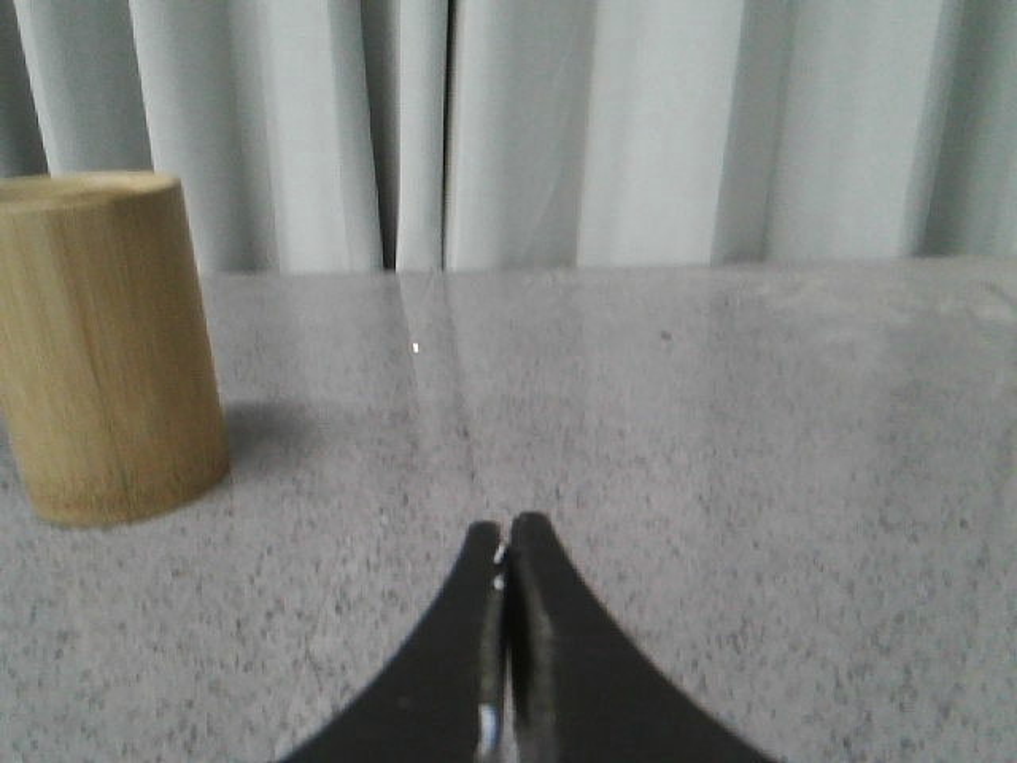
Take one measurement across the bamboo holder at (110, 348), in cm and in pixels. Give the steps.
True span ≈ 14.7 cm
Edges: (82, 174), (125, 522)
Span in the image = √((125 - 82)² + (522 - 174)²) = 351 px
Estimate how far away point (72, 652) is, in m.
0.25
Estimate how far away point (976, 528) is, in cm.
29.8
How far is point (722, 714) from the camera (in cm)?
21.8
